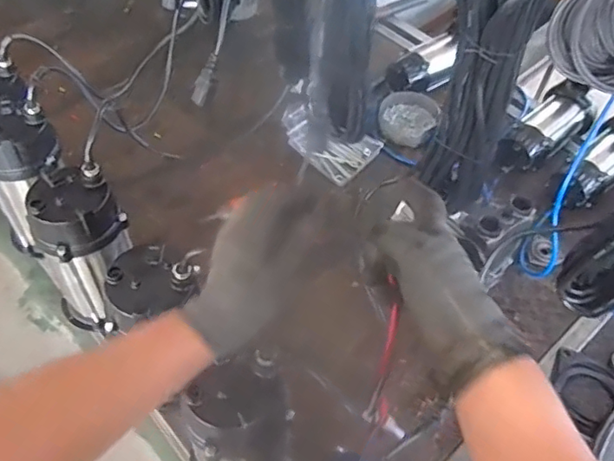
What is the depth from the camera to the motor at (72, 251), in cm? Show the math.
Opposite edges: (37, 180), (107, 333)
Actual size across the line of sight ≈ 25.5 cm
Size in pixels = √((107 - 37)² + (333 - 180)²) = 168 px
Focal length ≈ 560 px
Depth = focal length × actual size / size in pixels = 560 × 25.5 / 168 = 85.0 cm
